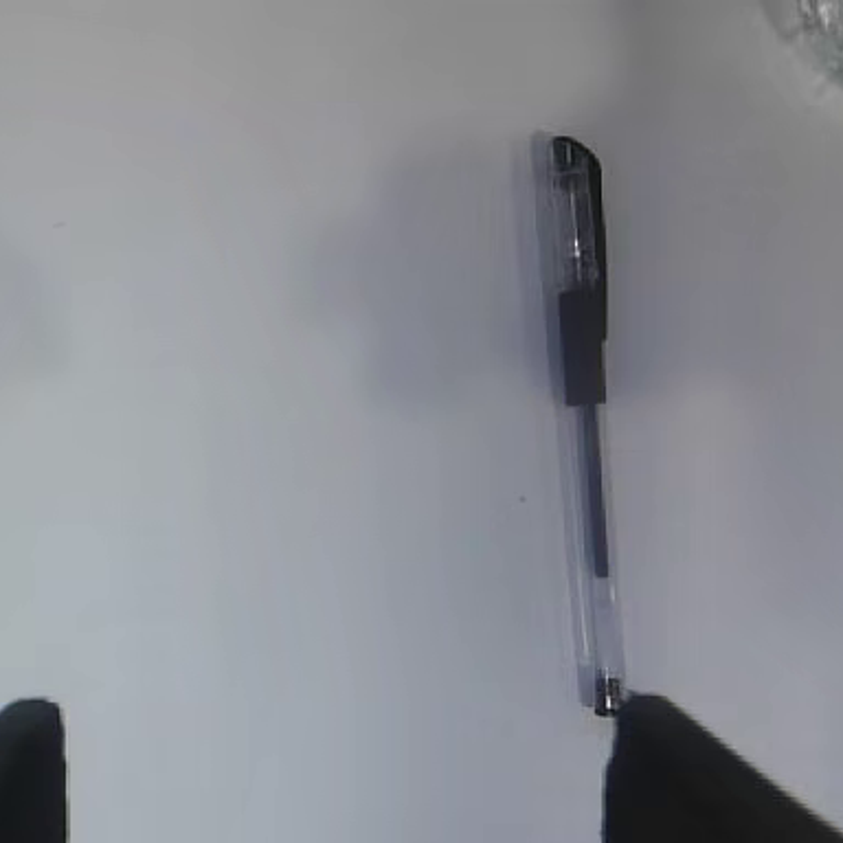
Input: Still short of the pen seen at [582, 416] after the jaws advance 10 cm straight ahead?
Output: yep
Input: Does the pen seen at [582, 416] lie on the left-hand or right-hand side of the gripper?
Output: Relative to the end effector, the pen seen at [582, 416] falls on the right.
